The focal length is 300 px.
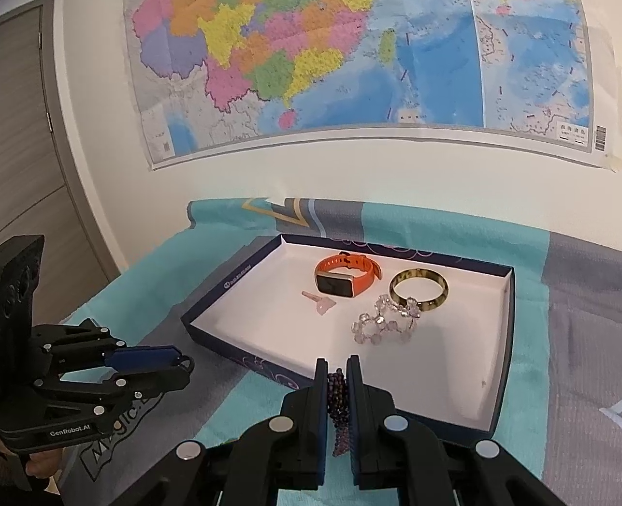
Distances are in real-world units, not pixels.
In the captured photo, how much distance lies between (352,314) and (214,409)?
0.516 feet

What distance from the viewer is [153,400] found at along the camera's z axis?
0.232 m

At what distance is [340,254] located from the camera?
1.159 ft

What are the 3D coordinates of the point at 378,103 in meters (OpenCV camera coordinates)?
(0.081, -0.193, 0.337)

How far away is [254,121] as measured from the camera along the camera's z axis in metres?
0.458

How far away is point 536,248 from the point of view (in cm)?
27.7

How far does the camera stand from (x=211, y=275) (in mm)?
409

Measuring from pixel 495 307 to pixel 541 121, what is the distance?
21.7cm

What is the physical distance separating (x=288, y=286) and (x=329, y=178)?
7.31 inches

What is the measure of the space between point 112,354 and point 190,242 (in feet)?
1.301

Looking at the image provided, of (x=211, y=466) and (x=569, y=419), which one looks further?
(x=569, y=419)

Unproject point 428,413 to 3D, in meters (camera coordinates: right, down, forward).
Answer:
(0.083, 0.112, 0.176)

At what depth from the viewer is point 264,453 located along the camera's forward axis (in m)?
0.056

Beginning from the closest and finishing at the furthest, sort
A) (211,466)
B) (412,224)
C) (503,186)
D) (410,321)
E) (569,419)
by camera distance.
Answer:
(211,466) < (569,419) < (410,321) < (503,186) < (412,224)

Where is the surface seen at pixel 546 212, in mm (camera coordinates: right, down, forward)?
(277, -60, 270)

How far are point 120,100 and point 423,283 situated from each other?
3.048 ft

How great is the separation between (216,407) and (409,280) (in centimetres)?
23.4

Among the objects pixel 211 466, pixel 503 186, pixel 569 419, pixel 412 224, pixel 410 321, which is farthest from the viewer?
pixel 412 224

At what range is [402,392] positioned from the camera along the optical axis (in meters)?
0.197

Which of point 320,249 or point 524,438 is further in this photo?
point 320,249

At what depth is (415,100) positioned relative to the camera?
0.308 meters

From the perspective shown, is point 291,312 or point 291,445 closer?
point 291,445

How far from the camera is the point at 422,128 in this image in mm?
322
